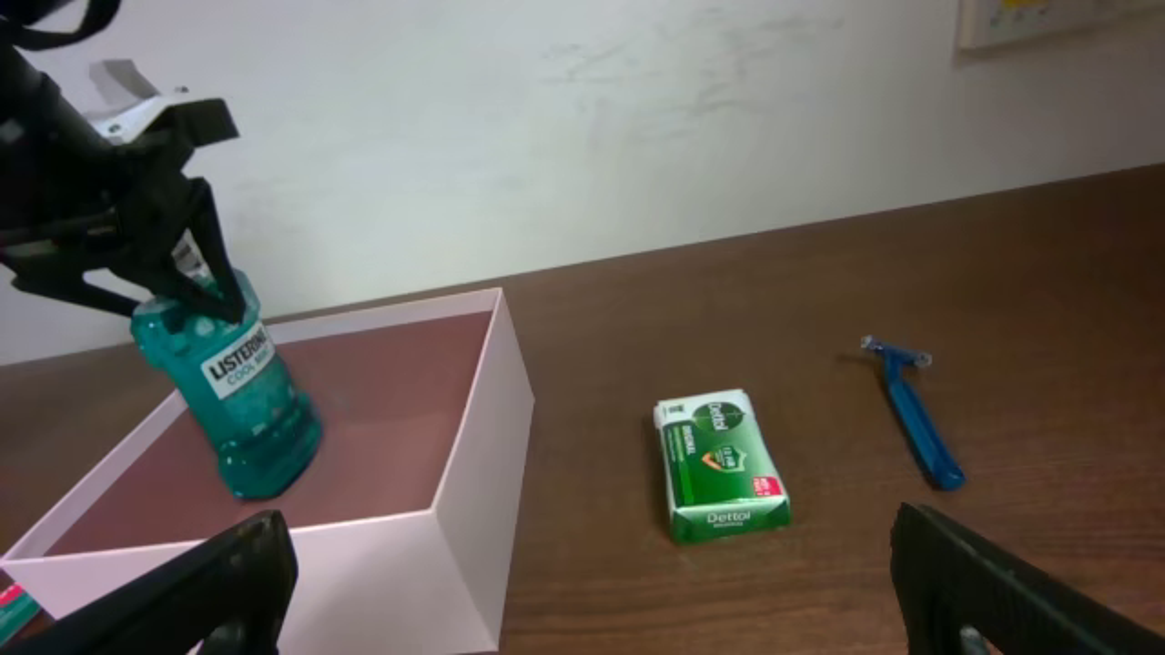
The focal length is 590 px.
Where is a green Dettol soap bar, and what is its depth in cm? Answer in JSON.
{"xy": [725, 488], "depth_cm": 28.8}
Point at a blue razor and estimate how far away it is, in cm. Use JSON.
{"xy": [940, 466], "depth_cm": 29.6}
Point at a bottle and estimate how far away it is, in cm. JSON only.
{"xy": [215, 355], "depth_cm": 33.0}
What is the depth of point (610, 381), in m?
0.432
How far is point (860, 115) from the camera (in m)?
0.562
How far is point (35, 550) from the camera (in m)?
0.255
